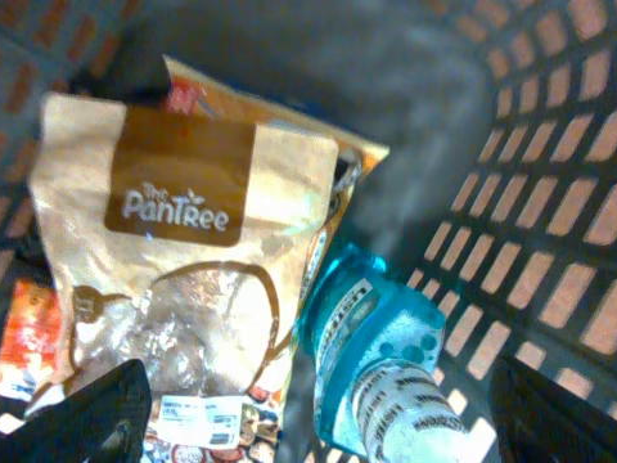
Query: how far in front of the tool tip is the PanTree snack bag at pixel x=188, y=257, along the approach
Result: 12.1 cm along the approach axis.
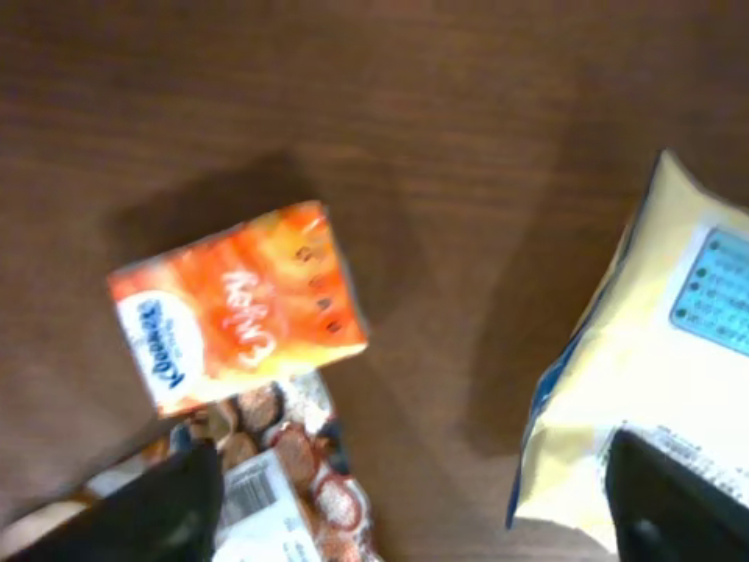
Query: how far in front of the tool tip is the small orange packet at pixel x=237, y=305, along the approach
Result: 7.2 cm along the approach axis.
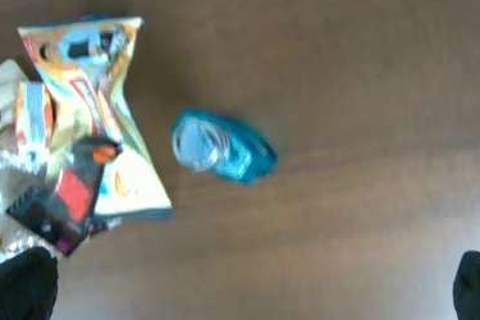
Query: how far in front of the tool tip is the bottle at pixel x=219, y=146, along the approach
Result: 16.4 cm along the approach axis.
